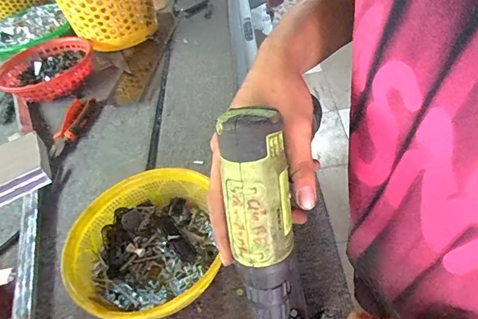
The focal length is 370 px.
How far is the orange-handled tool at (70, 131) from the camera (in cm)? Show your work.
Edges: (92, 97), (52, 157)
Actual size across the view ≈ 13.6 cm
Apparent size = √((92 - 52)² + (157 - 97)²) = 72 px
Distance = focal length · actual size / apparent size = 370 · 13.6 / 72 = 69.9 cm
